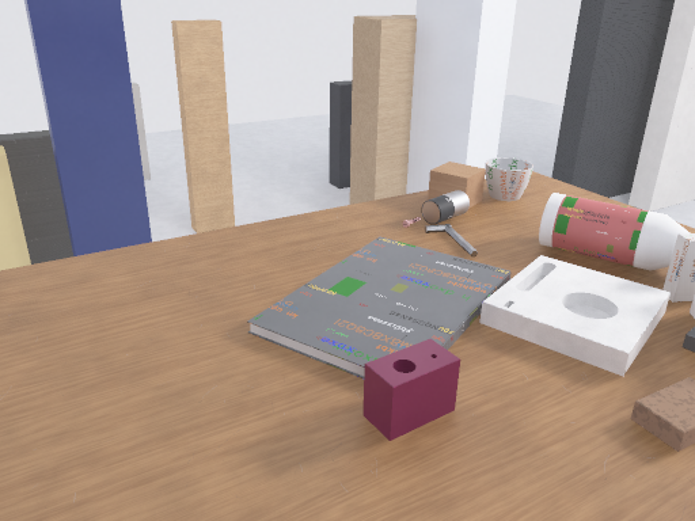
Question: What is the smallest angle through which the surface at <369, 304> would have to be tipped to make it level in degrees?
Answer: 0°

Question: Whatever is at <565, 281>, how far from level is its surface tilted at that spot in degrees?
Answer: 0°

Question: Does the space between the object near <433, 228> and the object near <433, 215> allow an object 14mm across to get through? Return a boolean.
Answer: False

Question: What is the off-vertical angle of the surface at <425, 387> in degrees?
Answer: 0°

